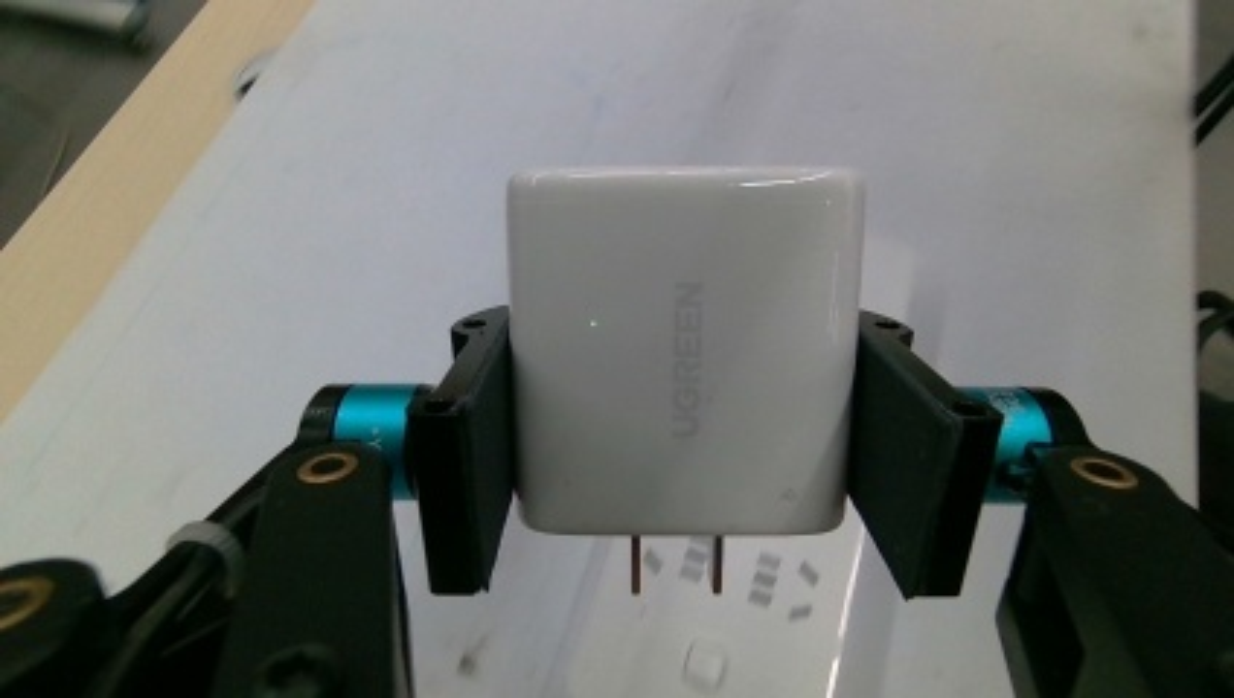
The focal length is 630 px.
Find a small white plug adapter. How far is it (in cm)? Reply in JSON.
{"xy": [688, 269], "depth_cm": 8.5}
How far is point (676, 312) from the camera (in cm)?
8.6
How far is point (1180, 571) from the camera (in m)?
0.057
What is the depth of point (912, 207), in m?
0.315
